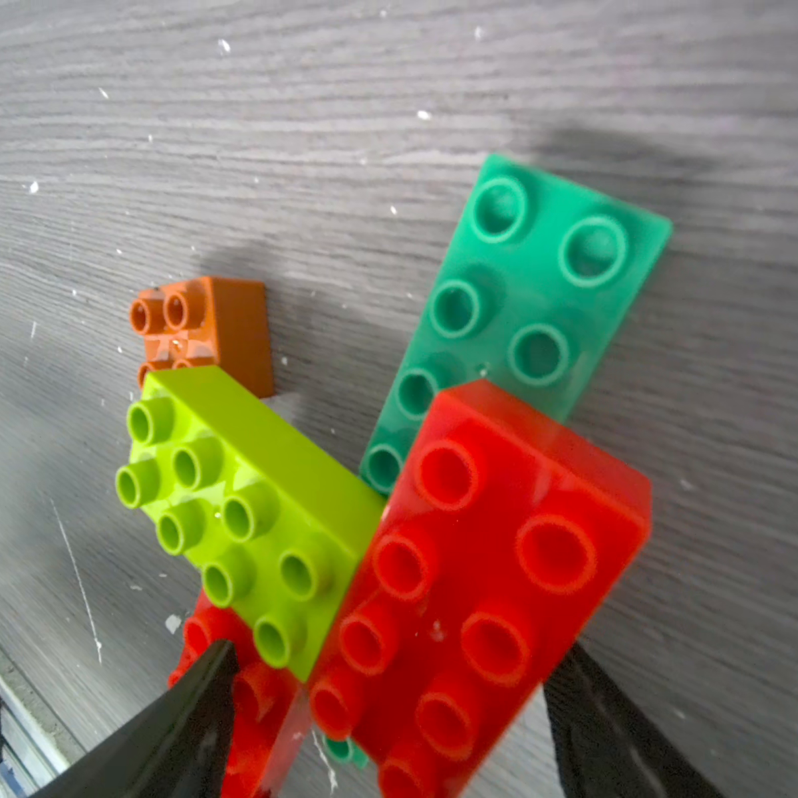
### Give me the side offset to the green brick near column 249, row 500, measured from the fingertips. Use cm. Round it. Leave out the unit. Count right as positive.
-3

